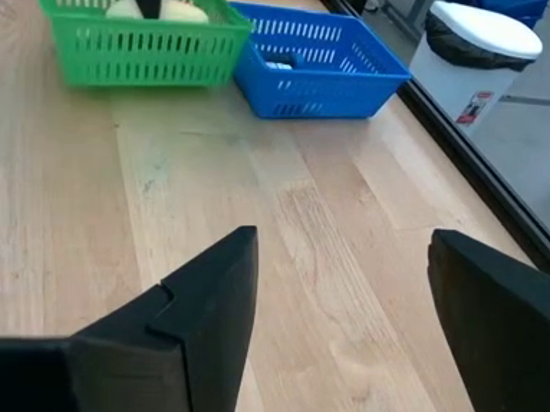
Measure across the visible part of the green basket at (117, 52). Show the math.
Physical size ~ 13.4 cm
Edge pixels: (53, 26), (243, 45)
Size in the image = sqrt((243 - 53)**2 + (45 - 26)**2) = 191 px
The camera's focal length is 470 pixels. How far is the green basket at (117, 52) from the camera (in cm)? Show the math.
Depth = focal length * physical size / size in the image = 470 * 13.4 / 191 = 33.0 cm
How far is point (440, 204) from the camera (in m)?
0.392
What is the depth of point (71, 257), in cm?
25.1
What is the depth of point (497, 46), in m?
1.537
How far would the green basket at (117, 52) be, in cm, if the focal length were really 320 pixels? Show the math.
Depth = focal length * physical size / size in the image = 320 * 13.4 / 191 = 22.5 cm
